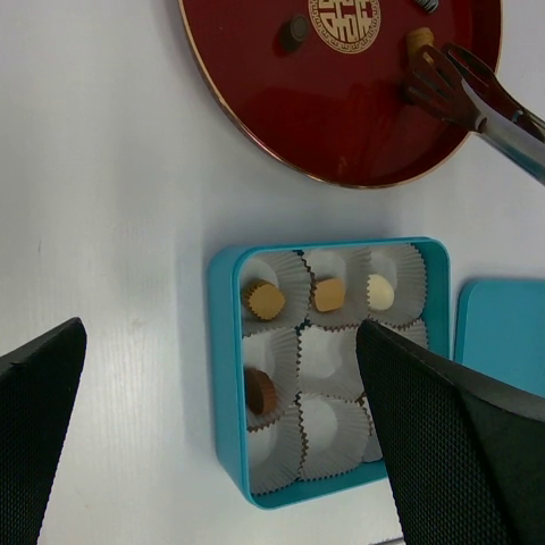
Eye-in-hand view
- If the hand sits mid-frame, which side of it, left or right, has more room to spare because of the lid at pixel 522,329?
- Left.
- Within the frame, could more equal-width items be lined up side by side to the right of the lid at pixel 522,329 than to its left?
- No.
